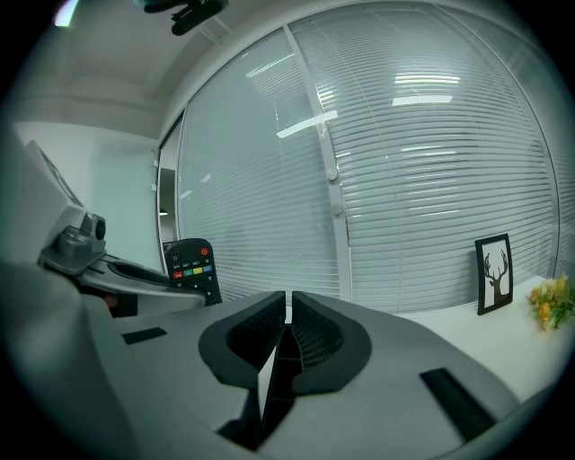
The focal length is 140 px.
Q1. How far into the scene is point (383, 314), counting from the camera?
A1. 60 mm

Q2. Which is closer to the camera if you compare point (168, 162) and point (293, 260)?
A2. point (293, 260)

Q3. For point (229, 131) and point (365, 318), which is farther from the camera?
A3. point (229, 131)

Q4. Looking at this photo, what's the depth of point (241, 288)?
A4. 630 mm

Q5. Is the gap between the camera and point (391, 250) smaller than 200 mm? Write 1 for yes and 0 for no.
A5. 0

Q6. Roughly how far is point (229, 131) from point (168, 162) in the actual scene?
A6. 1535 mm

